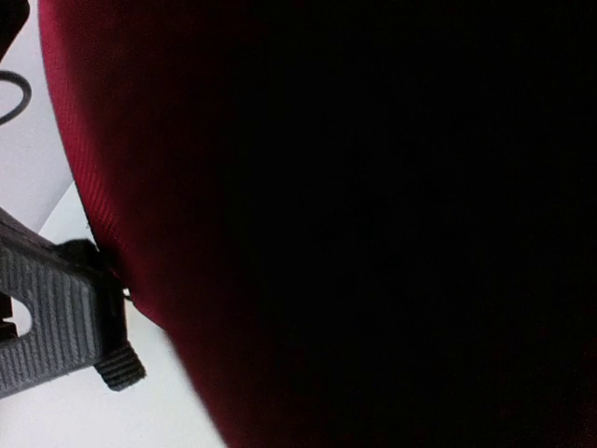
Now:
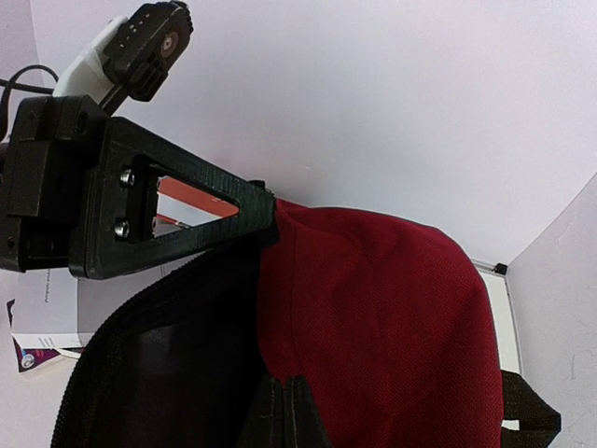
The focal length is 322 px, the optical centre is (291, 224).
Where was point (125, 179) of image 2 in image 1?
moved
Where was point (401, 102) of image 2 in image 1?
out of view
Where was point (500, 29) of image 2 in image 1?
out of view
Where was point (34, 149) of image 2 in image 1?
moved
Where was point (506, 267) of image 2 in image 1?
out of view
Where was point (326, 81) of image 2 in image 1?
out of view
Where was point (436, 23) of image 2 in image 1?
out of view
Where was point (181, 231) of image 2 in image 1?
moved
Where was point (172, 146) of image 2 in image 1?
moved
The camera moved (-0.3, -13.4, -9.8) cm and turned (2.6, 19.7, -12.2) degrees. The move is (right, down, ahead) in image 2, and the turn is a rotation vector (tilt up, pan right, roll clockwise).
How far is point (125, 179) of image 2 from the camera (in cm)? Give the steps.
In image 1: it moved, so can't triangulate
Depth ≈ 11.4 cm
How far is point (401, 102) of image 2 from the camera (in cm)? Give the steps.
In image 1: out of view, so can't triangulate
Depth ≈ 45.5 cm
